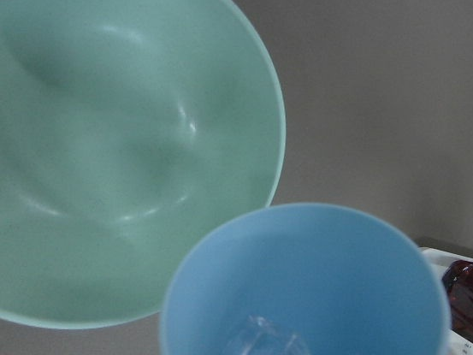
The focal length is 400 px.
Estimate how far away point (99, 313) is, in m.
0.147
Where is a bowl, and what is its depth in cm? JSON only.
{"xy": [143, 115], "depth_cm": 19.2}
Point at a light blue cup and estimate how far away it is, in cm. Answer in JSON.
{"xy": [322, 277], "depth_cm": 15.5}
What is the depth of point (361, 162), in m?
0.285
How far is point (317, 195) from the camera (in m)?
0.267
